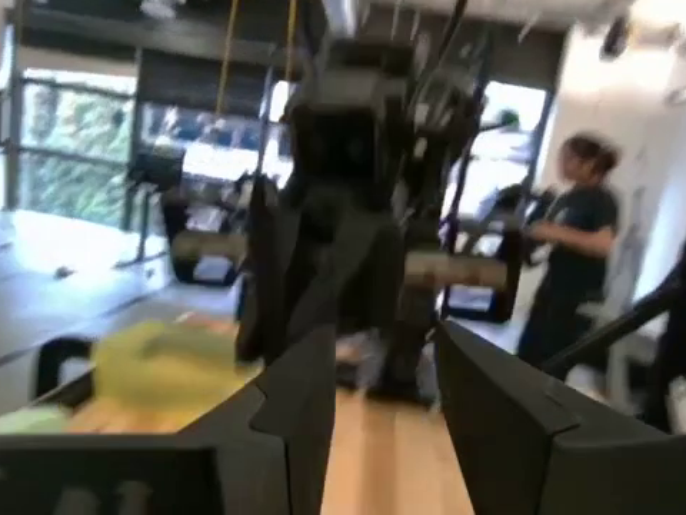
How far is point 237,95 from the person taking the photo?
13.867 feet

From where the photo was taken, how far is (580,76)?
164.74 inches

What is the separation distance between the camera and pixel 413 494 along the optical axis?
461 mm

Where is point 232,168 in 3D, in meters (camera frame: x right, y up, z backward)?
(-1.018, 0.819, -4.252)

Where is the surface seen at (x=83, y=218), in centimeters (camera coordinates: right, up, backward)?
(-248.8, 37.6, -440.2)

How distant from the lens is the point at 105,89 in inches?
166.70

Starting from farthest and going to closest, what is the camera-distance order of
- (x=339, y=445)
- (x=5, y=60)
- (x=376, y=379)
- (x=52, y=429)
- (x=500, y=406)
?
1. (x=5, y=60)
2. (x=376, y=379)
3. (x=339, y=445)
4. (x=52, y=429)
5. (x=500, y=406)

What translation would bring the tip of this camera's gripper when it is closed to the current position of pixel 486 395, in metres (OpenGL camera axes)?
(0.014, -0.003, 0.034)

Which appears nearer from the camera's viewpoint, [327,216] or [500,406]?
[500,406]

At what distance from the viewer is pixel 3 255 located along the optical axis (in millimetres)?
3739

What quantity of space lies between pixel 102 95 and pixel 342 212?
4.820 m

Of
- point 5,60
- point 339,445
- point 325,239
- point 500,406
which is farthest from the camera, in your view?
point 5,60

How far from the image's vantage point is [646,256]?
4035 millimetres

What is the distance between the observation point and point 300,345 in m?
0.090

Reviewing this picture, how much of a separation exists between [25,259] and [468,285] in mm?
4401

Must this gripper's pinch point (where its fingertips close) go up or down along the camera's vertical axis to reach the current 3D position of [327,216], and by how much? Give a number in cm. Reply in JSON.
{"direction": "up", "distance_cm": 4.0}

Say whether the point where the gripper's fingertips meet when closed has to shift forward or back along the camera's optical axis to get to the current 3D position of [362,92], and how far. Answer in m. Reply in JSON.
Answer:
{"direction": "forward", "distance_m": 0.112}

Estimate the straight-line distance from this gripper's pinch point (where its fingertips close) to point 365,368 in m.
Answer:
0.613

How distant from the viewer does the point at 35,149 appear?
14.198ft

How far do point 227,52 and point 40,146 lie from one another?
198.7 centimetres

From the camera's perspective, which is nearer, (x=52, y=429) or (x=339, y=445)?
(x=52, y=429)

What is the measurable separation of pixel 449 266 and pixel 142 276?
13.768 feet

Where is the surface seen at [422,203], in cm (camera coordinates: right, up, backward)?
(6.0, 4.0, -35.1)

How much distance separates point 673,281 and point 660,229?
4.036 metres

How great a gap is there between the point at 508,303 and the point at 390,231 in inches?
2.73

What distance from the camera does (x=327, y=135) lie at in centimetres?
22.4
